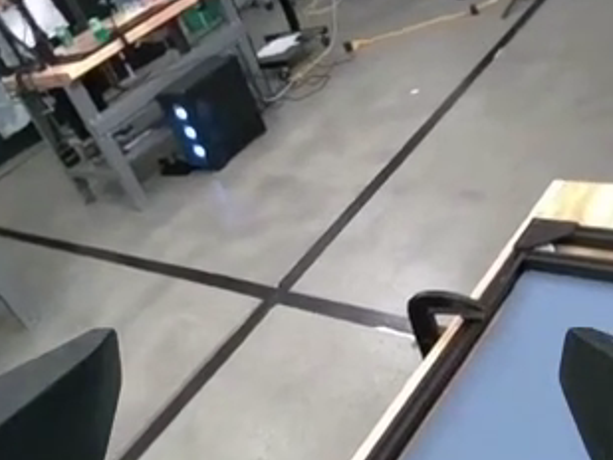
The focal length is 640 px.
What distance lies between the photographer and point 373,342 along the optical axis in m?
2.05

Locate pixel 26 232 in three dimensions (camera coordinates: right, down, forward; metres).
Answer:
(-1.728, 0.020, 3.881)

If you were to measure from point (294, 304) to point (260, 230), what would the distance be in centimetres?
60.8

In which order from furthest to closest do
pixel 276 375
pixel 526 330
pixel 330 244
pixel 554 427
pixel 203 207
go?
pixel 203 207 → pixel 330 244 → pixel 276 375 → pixel 526 330 → pixel 554 427

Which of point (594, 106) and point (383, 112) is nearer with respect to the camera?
point (594, 106)

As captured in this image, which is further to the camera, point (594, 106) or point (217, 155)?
point (217, 155)

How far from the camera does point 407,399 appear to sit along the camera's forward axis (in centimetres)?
67.7

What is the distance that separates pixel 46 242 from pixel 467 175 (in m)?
2.41

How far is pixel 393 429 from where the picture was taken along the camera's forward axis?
0.65 metres

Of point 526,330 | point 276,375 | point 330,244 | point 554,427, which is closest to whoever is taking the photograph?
point 554,427

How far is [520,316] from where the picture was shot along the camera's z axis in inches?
29.16

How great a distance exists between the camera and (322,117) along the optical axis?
3644 millimetres

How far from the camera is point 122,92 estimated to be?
343.3 cm

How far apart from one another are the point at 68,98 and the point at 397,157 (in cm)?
177.6

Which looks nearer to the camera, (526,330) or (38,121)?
(526,330)

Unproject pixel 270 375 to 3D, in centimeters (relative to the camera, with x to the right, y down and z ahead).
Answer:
(-11.9, 47.9, 209.2)

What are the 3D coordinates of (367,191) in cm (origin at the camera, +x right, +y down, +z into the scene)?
(26.4, -16.6, 281.8)

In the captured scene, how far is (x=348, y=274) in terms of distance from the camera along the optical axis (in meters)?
2.38

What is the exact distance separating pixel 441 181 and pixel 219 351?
1136 mm

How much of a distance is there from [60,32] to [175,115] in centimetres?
74.5

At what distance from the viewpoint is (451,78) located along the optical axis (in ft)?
11.27

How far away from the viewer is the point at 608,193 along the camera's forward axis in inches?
33.44

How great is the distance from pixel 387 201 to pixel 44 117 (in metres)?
2.06
